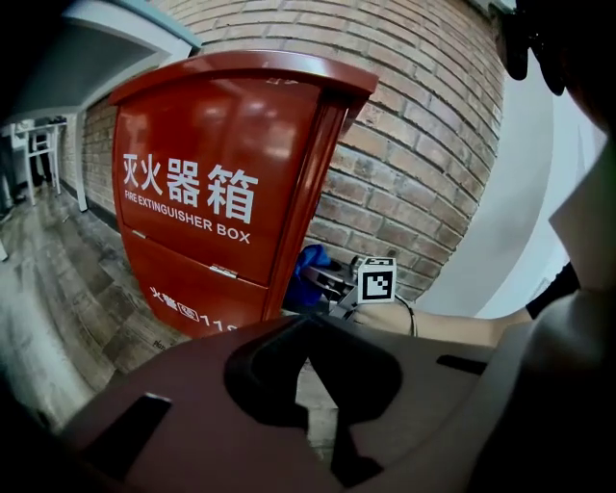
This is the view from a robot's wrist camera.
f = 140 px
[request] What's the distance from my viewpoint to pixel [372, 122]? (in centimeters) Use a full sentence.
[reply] In this image, the depth of pixel [372, 122] is roughly 24.9 centimeters.
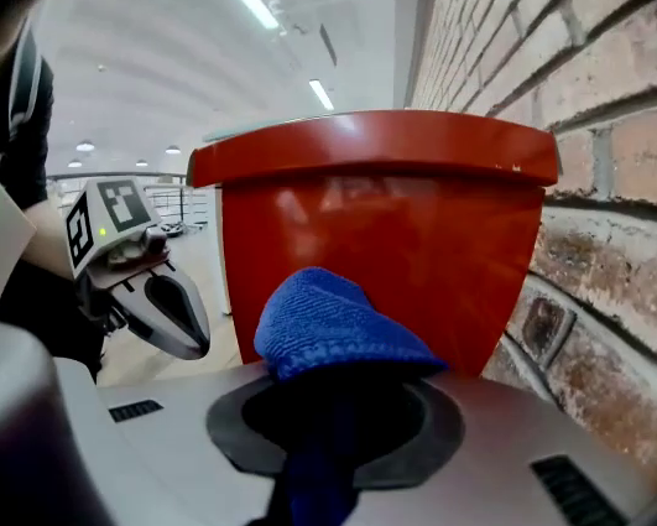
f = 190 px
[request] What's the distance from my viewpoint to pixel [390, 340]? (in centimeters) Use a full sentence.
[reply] In this image, the depth of pixel [390, 340] is roughly 7.0 centimeters.
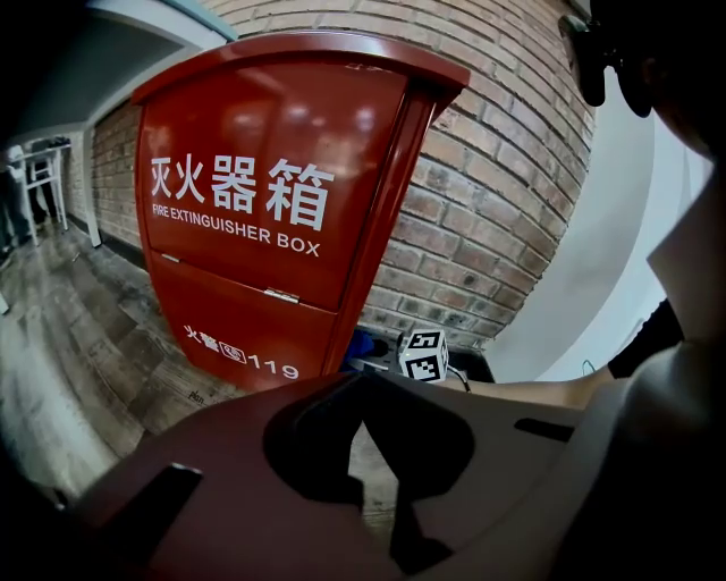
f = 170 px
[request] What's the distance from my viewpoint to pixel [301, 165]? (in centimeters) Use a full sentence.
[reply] In this image, the depth of pixel [301, 165] is roughly 9.8 centimeters.
